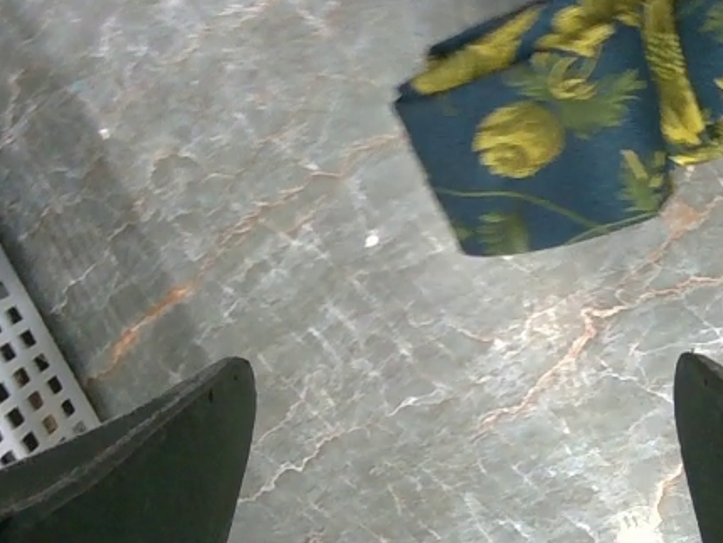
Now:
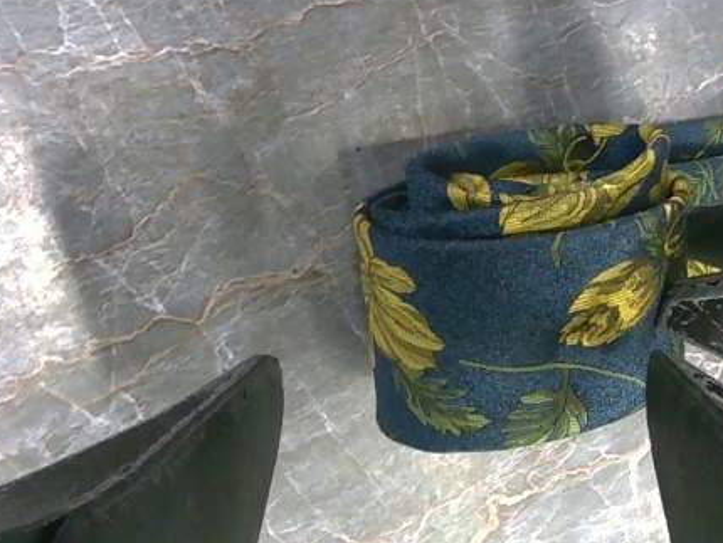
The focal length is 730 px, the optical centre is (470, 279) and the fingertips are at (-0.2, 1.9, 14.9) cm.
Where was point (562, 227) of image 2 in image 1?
[457, 85]
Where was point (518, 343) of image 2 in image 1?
[462, 174]
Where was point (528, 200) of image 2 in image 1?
[433, 68]
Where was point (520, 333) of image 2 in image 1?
[459, 166]
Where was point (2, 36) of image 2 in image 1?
[202, 9]
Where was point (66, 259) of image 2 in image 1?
[258, 141]
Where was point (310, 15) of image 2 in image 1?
out of view
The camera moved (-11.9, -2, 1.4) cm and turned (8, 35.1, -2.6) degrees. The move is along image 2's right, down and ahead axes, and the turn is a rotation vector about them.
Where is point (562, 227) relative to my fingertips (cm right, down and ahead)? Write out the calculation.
Match in image 1: (457, 85)
Lens distortion: small
With the camera's turn undone = (457, 85) rotated by (-8, -35.1, 2.6) degrees = (-45, 151)
Parallax in x = -45 - 562 = -607 px
Pixels from centre = -45 - 470 = -515 px
Depth = (focal length * move right - pixels from centre * move ahead) / parallax = (730 * (-11.9) - (-515) * 1.4) / (-607) = (-8687 - (-721)) / (-607) = -7966 / (-607) = 13.1 cm
Right of the camera = (x - centre x) * depth / focal length = (562 - 470) * 13.1 / 730 = 1.7 cm
Down from the camera = (y - centre y) * depth / focal length = (227 - 279) * 13.1 / 730 = -0.9 cm
From the fingertips = (right, down, depth) - fingertips = (1.7, -0.9, 13.1) - (-0.2, 1.9, 14.9) = (1.9, -2.8, -1.8) cm
Would closing now pinch that exact spot? no
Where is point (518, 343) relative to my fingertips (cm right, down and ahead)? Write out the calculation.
Match in image 1: (462, 174)
Lens distortion: small
With the camera's turn undone = (462, 174) rotated by (-8, -35.1, 2.6) degrees = (-48, 256)
Parallax in x = -48 - 518 = -566 px
Pixels from centre = -48 - 470 = -518 px
Depth = (focal length * move right - pixels from centre * move ahead) / parallax = (730 * (-11.9) - (-518) * 1.4) / (-566) = (-8687 - (-725.2)) / (-566) = -7961.8 / (-566) = 14.1 cm
Right of the camera = (x - centre x) * depth / focal length = (518 - 470) * 14.1 / 730 = 0.9 cm
Down from the camera = (y - centre y) * depth / focal length = (343 - 279) * 14.1 / 730 = 1.2 cm
From the fingertips = (right, down, depth) - fingertips = (0.9, 1.2, 14.1) - (-0.2, 1.9, 14.9) = (1.1, -0.7, -0.8) cm
Would closing now pinch that exact spot? maybe
